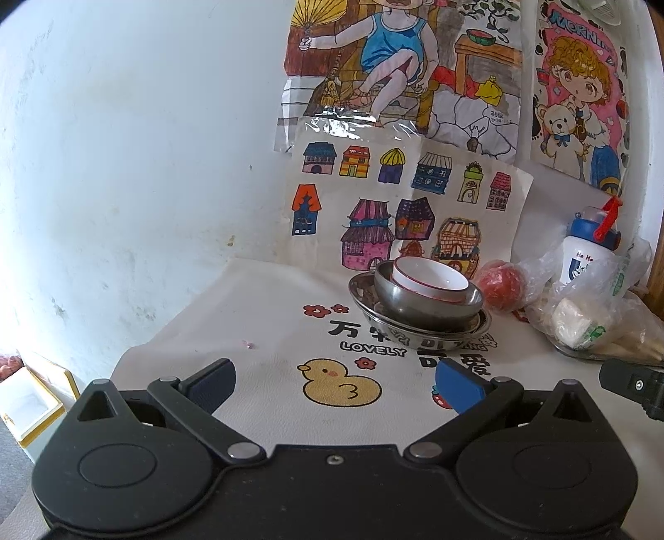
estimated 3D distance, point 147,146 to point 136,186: 75 mm.
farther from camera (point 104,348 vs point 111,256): Point 104,348.
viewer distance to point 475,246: 457 mm.
